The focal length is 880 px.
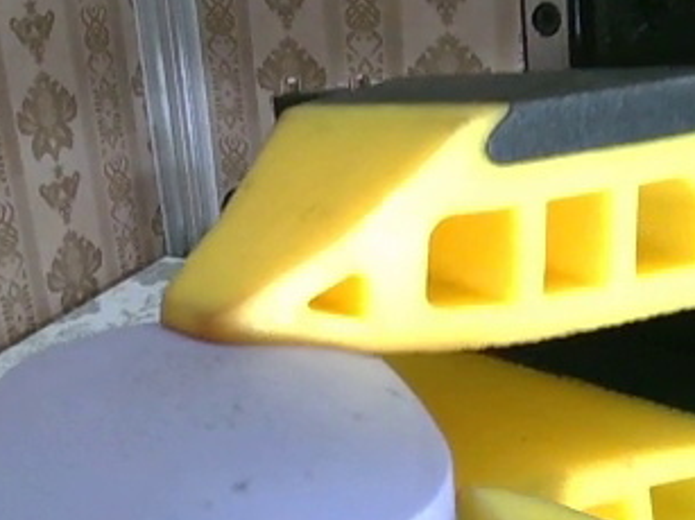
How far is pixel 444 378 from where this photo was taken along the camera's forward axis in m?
0.136

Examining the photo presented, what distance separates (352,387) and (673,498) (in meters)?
0.055

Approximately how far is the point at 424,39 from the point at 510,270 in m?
0.626

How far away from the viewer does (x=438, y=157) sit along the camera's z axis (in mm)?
88

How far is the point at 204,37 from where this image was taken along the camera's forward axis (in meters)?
0.785

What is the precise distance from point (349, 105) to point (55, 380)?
0.049 meters

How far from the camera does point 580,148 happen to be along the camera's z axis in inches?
3.68

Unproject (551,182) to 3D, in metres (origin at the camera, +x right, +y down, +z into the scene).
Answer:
(0.020, -0.008, 0.093)

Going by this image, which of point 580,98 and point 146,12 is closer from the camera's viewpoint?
point 580,98

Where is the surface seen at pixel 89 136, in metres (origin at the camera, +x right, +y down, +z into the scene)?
(-0.221, -0.106, 0.732)

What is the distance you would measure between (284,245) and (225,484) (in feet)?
0.109

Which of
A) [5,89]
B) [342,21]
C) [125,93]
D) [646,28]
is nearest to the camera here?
[646,28]

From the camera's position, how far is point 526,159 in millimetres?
92

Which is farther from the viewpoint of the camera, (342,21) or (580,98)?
(342,21)

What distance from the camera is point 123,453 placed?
0.066 m

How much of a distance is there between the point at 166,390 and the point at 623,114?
0.054 metres

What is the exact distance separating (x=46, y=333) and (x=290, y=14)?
13.13 inches

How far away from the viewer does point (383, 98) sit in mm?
104

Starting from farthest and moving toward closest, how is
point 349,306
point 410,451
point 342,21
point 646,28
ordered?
point 342,21, point 646,28, point 349,306, point 410,451

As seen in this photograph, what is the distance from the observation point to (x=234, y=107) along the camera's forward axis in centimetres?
79.8

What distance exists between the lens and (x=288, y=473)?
65 millimetres

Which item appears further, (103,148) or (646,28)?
(103,148)

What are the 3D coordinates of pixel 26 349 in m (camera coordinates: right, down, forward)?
(-0.247, 0.069, 0.654)
